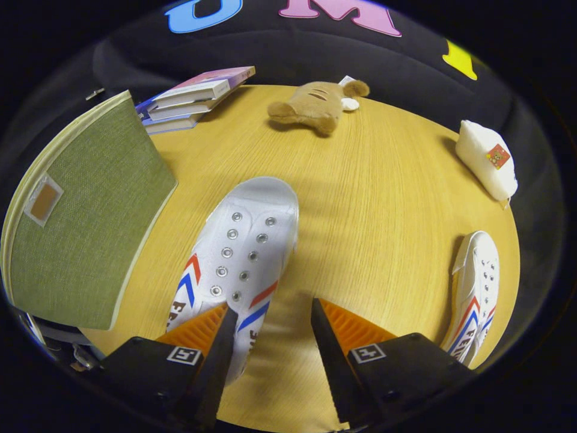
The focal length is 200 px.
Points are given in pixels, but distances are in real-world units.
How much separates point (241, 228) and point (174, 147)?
0.28 meters

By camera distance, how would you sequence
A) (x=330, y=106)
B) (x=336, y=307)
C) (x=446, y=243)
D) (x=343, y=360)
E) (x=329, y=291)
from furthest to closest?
1. (x=330, y=106)
2. (x=446, y=243)
3. (x=329, y=291)
4. (x=336, y=307)
5. (x=343, y=360)

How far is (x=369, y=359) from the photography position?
56 mm

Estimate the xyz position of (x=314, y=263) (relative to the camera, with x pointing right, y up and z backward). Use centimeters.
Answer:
(2.5, -5.2, -18.4)

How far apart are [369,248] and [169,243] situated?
22.2 cm

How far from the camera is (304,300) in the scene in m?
0.17

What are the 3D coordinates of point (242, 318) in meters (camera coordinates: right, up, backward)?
(-0.032, -0.082, -0.119)

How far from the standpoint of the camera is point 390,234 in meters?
0.20

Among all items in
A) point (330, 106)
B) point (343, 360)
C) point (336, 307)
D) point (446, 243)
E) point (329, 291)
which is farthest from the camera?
point (330, 106)

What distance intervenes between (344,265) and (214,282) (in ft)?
0.40

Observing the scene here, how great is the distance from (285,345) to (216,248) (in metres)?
0.12

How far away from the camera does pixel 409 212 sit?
0.719 feet

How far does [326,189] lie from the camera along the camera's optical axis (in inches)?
9.33

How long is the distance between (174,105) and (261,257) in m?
0.38

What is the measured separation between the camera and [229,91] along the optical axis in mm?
326

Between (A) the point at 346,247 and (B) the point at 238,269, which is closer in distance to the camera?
(B) the point at 238,269

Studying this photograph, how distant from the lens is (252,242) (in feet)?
0.48

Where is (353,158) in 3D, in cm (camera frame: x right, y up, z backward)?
(9.8, 10.0, -27.4)

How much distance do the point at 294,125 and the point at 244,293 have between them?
1.065ft

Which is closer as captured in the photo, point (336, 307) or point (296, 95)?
point (336, 307)

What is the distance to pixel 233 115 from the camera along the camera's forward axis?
36.8 centimetres

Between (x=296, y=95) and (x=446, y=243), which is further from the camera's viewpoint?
(x=296, y=95)

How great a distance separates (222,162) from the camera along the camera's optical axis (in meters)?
0.27
